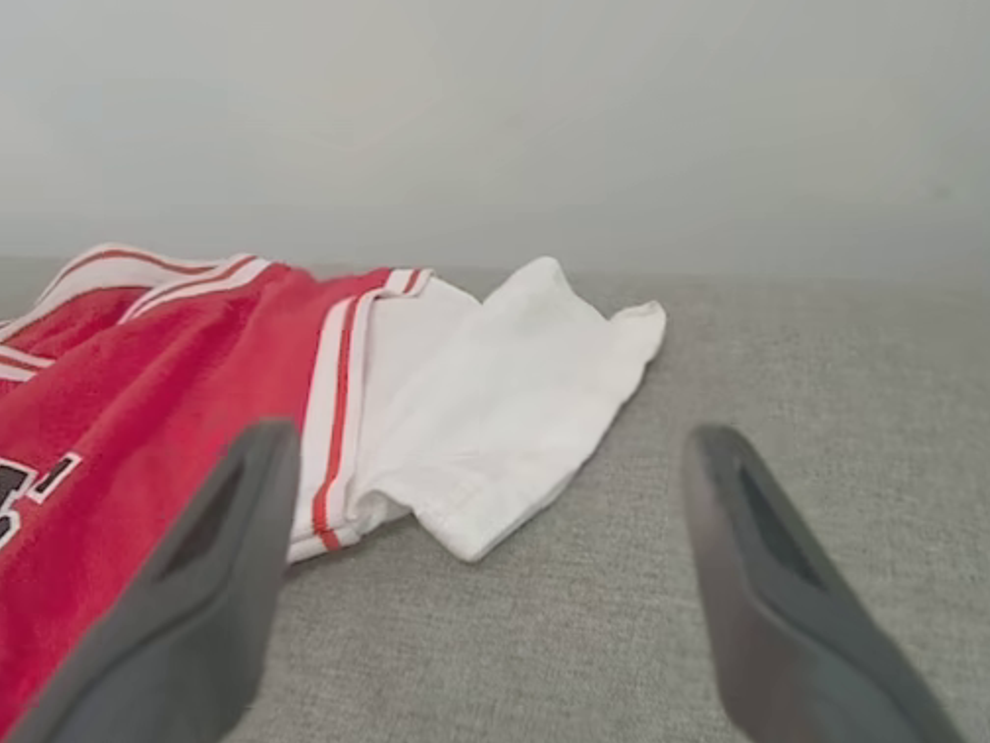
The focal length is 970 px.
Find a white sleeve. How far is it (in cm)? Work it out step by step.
Position in the image: (509, 374)
Opposite edges: (370, 387), (608, 426)
Apparent span = √((608 - 370)² + (426 - 387)²) = 241 px
True span ≈ 7.2 cm
Distance from the camera = focal length · true span / apparent span = 970 · 7.2 / 241 = 29.0 cm
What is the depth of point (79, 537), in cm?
25.9
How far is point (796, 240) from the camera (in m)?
0.499
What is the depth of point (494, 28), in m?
0.474
